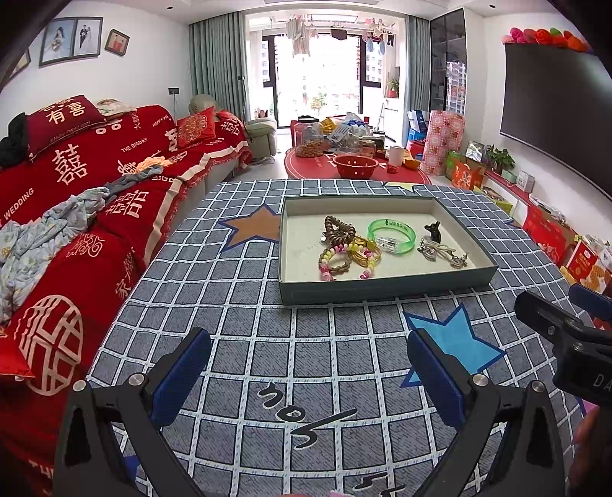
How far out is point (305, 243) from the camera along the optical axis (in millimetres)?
340

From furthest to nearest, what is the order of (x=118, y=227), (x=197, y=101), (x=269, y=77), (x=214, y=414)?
(x=269, y=77) → (x=197, y=101) → (x=118, y=227) → (x=214, y=414)

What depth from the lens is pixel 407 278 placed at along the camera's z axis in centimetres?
23.6

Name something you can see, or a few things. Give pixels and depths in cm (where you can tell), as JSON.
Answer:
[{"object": "round red mat", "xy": [311, 168], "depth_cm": 101.2}, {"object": "red-covered sofa", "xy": [105, 245], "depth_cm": 59.8}, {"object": "brown bead bracelet", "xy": [339, 228]}, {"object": "shallow grey-green tray", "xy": [386, 286], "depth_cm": 24.2}, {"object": "green bangle", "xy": [392, 234]}]

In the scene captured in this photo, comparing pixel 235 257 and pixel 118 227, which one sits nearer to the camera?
pixel 235 257

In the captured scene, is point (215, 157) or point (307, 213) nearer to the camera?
point (307, 213)

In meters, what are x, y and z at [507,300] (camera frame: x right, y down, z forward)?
(0.274, 0.054, 0.236)

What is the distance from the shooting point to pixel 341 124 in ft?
4.222

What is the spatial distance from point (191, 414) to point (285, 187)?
0.479 meters

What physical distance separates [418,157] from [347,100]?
2.440m

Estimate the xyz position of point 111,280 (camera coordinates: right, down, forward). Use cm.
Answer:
(-66.4, 6.4, 59.0)

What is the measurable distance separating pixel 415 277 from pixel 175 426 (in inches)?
10.99

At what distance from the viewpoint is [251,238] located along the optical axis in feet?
1.175

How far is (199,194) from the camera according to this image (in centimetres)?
129.6

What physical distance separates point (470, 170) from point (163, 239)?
2487 mm

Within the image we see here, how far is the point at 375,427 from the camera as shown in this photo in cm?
14.9

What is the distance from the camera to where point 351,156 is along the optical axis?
0.922 meters

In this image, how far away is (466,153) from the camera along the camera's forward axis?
6.729 ft
